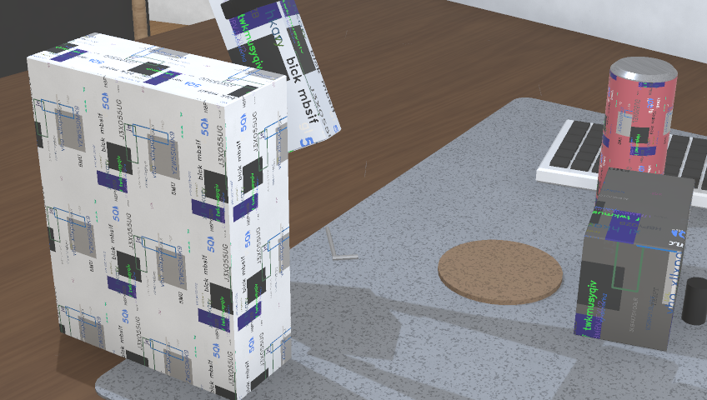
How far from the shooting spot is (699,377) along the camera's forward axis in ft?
2.484

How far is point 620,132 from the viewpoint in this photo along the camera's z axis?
3.019 feet

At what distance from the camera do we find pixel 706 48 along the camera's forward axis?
4.378 ft

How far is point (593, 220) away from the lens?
78.8cm

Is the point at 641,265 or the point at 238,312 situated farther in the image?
the point at 641,265

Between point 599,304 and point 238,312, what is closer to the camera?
point 238,312

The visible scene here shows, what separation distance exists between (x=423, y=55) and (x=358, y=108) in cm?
19.3

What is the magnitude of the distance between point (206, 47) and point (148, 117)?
72.2cm

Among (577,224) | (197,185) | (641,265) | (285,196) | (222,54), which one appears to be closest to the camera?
(197,185)

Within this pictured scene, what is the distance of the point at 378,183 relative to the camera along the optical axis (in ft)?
3.383

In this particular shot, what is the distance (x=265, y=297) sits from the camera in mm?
725

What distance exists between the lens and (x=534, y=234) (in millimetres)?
940

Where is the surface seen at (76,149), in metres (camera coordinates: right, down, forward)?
(-0.175, -0.032, 0.718)

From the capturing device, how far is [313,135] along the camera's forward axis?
735 millimetres

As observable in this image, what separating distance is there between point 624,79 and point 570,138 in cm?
18.3

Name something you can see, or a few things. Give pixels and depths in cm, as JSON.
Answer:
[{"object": "coaster", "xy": [499, 272], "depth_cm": 87.4}]

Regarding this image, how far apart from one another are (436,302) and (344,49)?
0.598m

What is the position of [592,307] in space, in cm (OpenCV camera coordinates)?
(16.5, 7.4, 78.8)
